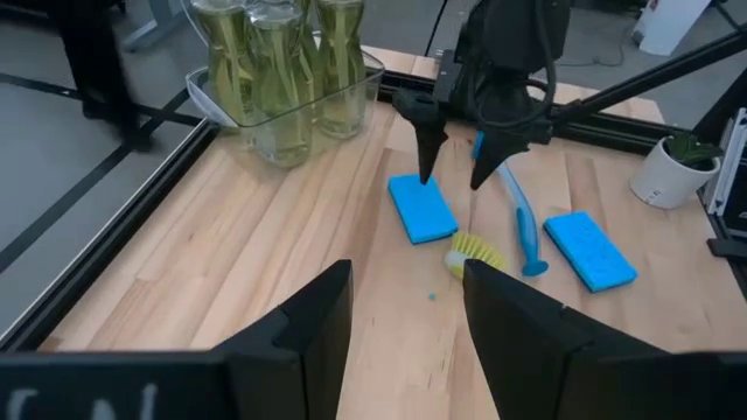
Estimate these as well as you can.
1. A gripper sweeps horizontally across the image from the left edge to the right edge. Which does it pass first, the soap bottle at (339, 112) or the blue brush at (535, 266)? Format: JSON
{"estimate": "the soap bottle"}
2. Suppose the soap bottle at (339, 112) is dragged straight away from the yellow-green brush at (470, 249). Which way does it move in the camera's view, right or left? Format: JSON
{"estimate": "left"}
